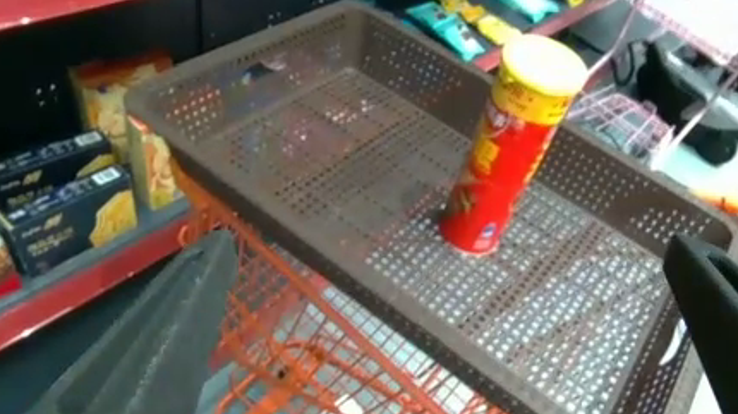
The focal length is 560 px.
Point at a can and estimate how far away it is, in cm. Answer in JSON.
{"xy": [541, 74], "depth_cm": 42.4}
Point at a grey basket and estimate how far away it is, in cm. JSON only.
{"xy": [316, 119], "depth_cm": 64.0}
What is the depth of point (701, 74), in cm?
202.0
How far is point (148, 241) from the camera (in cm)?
79.2
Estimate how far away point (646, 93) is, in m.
2.07
